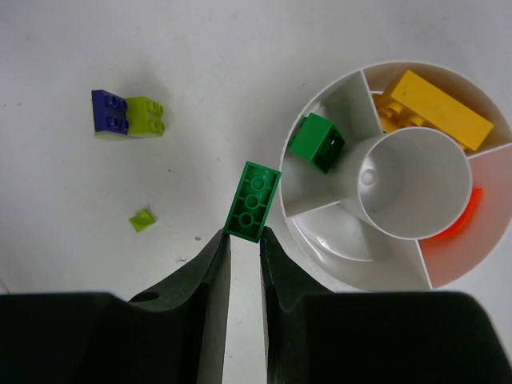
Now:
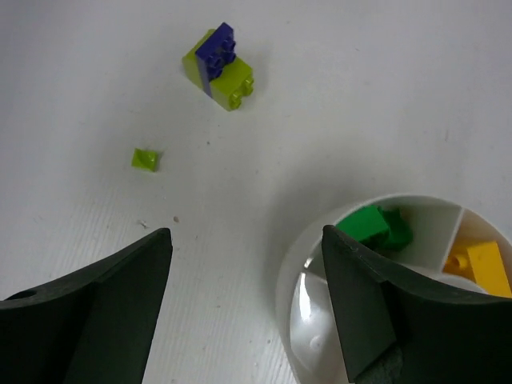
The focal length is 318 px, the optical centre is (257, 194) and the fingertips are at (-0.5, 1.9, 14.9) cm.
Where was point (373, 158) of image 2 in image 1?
[290, 68]
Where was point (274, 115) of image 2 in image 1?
[194, 108]
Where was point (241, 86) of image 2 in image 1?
[149, 114]
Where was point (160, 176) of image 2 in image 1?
[161, 221]
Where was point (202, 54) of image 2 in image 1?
[99, 128]
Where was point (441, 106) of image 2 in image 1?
out of view
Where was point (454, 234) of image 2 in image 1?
[370, 95]
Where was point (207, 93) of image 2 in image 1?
[135, 138]
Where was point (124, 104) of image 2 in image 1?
[94, 197]
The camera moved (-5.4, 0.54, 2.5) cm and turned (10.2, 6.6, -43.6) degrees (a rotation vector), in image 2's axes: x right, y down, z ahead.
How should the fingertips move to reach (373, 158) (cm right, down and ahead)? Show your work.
Match in image 1: (290, 68)
Lens distortion: small
Corrected for the turn = (290, 68) rotated by (-10.2, -6.6, 43.6) degrees = (309, 167)
Shift in x = 309 - 373 = -64 px
Pixels from centre = 309 - 257 = 52 px
Depth = (focal length * move right - pixels from centre * move ahead) / shift = (318 * (-5.4) - 52 * 2.5) / (-64) = (-1717.2 - 130) / (-64) = -1847.2 / (-64) = 28.9 cm
Right of the camera = (x - centre x) * depth / focal length = (373 - 257) * 28.9 / 318 = 10.5 cm
Down from the camera = (y - centre y) * depth / focal length = (158 - 194) * 28.9 / 318 = -3.3 cm
From the fingertips = (right, down, depth) - fingertips = (10.5, -3.3, 28.9) - (-0.5, 1.9, 14.9) = (11.0, -5.2, 14.0) cm
Would closing now pinch that exact spot? no
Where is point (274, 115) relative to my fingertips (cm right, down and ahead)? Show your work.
Match in image 1: (194, 108)
Lens distortion: small
Corrected for the turn = (194, 108) rotated by (-10.2, -6.6, 43.6) degrees = (217, 129)
Shift in x = 217 - 274 = -57 px
Pixels from centre = 217 - 257 = -40 px
Depth = (focal length * move right - pixels from centre * move ahead) / shift = (318 * (-5.4) - (-40) * 2.5) / (-57) = (-1717.2 - (-100)) / (-57) = -1617.2 / (-57) = 28.4 cm
Right of the camera = (x - centre x) * depth / focal length = (274 - 257) * 28.4 / 318 = 1.5 cm
Down from the camera = (y - centre y) * depth / focal length = (115 - 194) * 28.4 / 318 = -7.1 cm
From the fingertips = (right, down, depth) - fingertips = (1.5, -7.1, 28.4) - (-0.5, 1.9, 14.9) = (2.0, -9.0, 13.5) cm
Would closing now pinch that exact spot? no
